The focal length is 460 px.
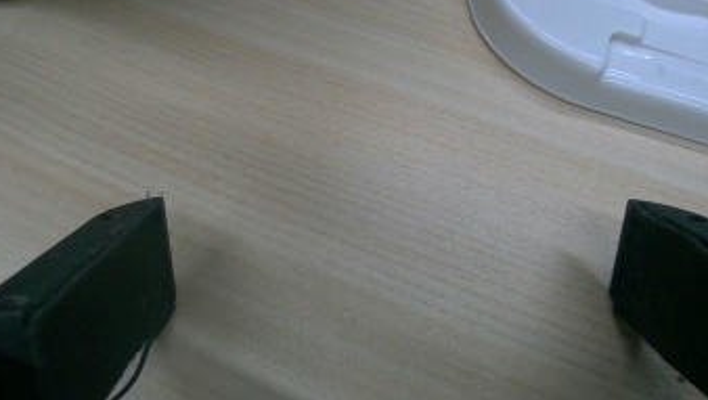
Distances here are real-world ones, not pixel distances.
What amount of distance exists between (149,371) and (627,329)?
0.322ft

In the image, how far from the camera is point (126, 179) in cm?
11.0

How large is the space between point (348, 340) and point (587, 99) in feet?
0.284

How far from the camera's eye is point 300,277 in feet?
0.329

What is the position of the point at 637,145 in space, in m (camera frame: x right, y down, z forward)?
(0.072, -0.014, 0.115)

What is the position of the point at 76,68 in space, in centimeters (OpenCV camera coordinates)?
(-7.7, -3.7, 12.5)

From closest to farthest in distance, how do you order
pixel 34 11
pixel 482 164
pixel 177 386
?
1. pixel 177 386
2. pixel 482 164
3. pixel 34 11

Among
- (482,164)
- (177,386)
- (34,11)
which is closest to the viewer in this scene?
(177,386)

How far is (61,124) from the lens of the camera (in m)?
0.117

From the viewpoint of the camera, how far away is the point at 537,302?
98 mm

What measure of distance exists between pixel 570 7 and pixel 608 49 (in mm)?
16

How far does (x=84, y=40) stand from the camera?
0.129 meters

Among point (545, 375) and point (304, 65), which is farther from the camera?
point (304, 65)

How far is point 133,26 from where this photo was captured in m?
0.131

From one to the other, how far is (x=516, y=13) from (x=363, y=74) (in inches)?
1.69

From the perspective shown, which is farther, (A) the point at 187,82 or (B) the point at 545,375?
(A) the point at 187,82

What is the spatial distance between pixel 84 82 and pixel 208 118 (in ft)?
0.123

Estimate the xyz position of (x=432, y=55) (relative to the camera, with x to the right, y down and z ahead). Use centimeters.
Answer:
(2.2, -4.1, 12.7)

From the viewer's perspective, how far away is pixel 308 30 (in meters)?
0.131

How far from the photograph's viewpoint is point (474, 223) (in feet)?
0.347

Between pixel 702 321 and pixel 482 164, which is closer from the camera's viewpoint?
pixel 702 321

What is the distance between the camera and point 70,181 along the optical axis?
0.360 feet

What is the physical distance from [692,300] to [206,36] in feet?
0.418
